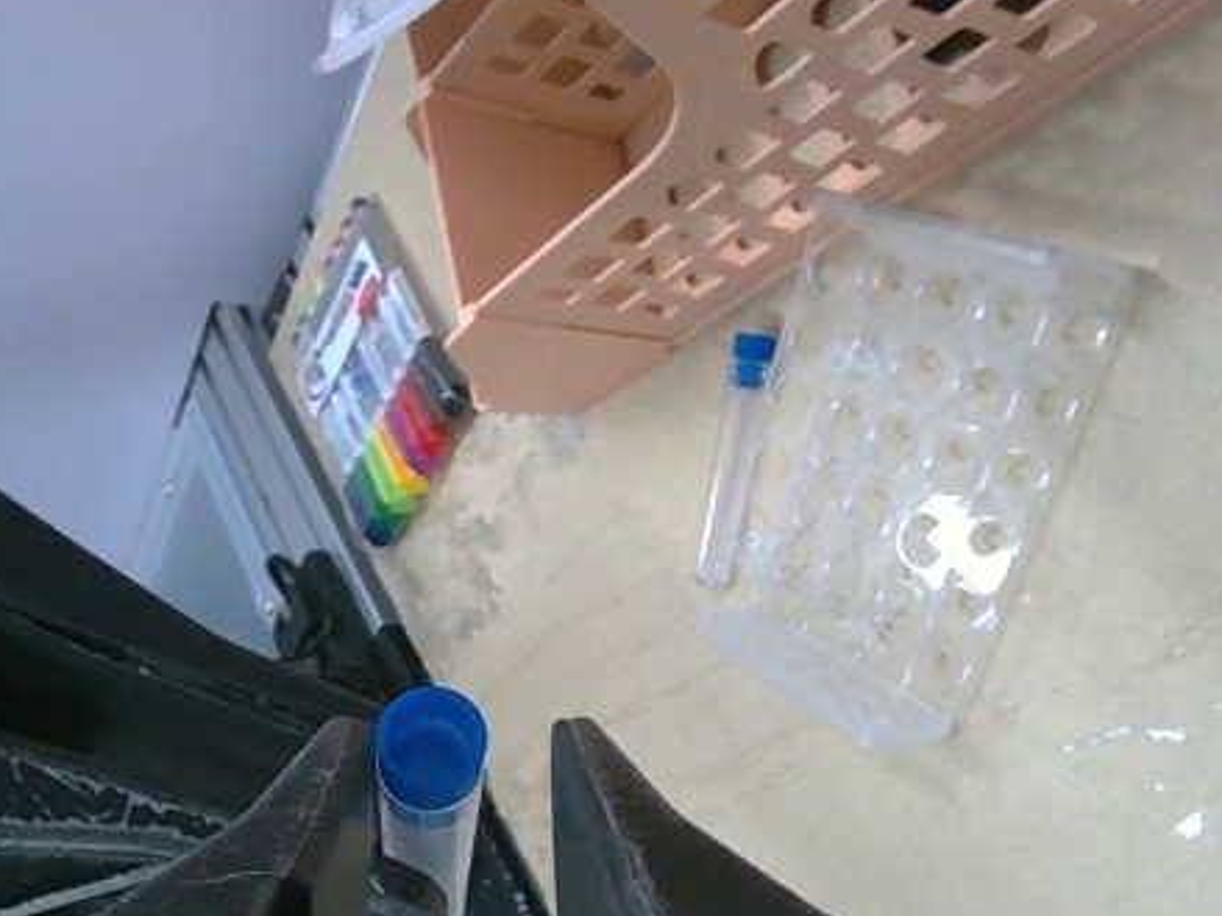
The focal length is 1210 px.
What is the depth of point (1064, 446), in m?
0.31
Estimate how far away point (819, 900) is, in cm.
37.9
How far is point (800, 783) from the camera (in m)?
0.38
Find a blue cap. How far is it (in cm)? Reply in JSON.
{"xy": [430, 728], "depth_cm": 14.1}
